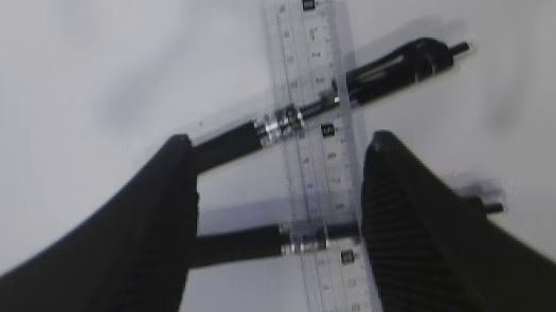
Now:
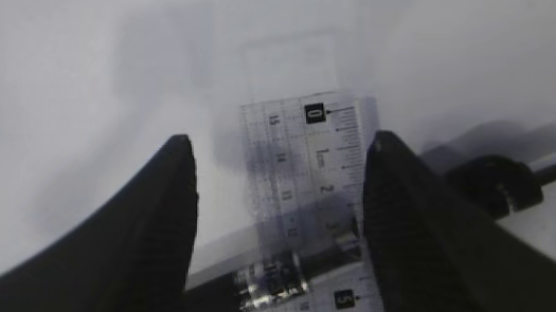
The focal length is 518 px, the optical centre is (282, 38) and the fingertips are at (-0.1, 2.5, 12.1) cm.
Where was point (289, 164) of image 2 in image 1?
[292, 42]
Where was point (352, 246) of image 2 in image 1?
[333, 99]
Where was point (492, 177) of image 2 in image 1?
[423, 50]
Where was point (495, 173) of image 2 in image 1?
[424, 49]
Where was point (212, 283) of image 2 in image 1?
[237, 129]
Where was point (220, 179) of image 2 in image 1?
[245, 59]
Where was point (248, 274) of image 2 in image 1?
[264, 118]
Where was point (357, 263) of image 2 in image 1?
[336, 108]
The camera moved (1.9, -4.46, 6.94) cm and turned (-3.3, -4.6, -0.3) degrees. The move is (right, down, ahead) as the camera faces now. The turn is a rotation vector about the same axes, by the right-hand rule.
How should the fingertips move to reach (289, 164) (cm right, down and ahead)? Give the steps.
Match in image 1: (292, 42)
Lens distortion: small
Corrected for the turn = (292, 42) rotated by (3.3, 4.6, 0.3) degrees = (334, 12)
Parallax in y = 12 - 164 = -152 px
Pixels from centre = 12 - 38 = -26 px
Depth = (focal length · move down - pixels from centre · move ahead) / parallax = (518 · (-4.46) - (-26) · 6.94) / (-152) = (-2310.28 - (-180.44)) / (-152) = -2129.84 / (-152) = 14.0 cm
Right of the camera = (x - centre x) · depth / focal length = (289 - 282) · 14.0 / 518 = 0.2 cm
Down from the camera = (y - centre y) · depth / focal length = (164 - 38) · 14.0 / 518 = 3.4 cm
Offset = (right, down, depth) - fingertips = (0.2, 3.4, 14.0) - (-0.1, 2.5, 12.1) = (0.3, 0.9, 1.9) cm
If I closed now, would that point be between the fingertips? maybe
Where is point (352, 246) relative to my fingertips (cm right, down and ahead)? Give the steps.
Match in image 1: (333, 99)
Lens distortion: small
Corrected for the turn = (333, 99) rotated by (3.3, 4.6, 0.3) degrees = (375, 70)
Parallax in y = 70 - 246 = -176 px
Pixels from centre = 70 - 38 = 32 px
Depth = (focal length · move down - pixels from centre · move ahead) / parallax = (518 · (-4.46) - 32 · 6.94) / (-176) = (-2310.28 - 222.08) / (-176) = -2532.36 / (-176) = 14.4 cm
Right of the camera = (x - centre x) · depth / focal length = (352 - 282) · 14.4 / 518 = 1.9 cm
Down from the camera = (y - centre y) · depth / focal length = (246 - 38) · 14.4 / 518 = 5.8 cm
Offset = (right, down, depth) - fingertips = (1.9, 5.8, 14.4) - (-0.1, 2.5, 12.1) = (2.0, 3.3, 2.3) cm
If I closed now, would that point be between the fingertips? no
